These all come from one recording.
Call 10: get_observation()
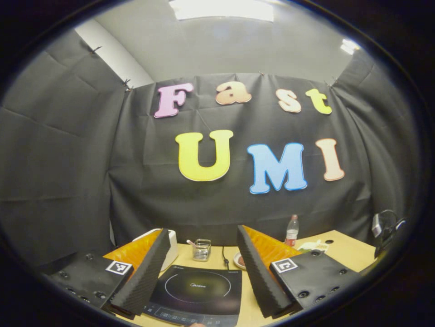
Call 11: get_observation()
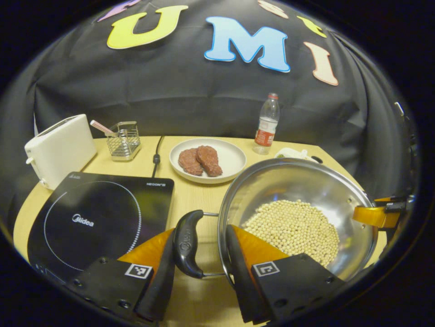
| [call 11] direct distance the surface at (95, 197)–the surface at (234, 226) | 9.4 inches |
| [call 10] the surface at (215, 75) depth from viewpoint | 42.8 inches |
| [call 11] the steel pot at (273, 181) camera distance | 9.3 inches |
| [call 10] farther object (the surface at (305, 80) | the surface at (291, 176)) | the surface at (305, 80) |
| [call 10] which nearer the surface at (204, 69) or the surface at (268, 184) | the surface at (268, 184) |
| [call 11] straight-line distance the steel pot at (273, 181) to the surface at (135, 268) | 9.2 inches |
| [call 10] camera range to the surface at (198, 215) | 31.5 inches |
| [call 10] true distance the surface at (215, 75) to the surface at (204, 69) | 63.6 inches |
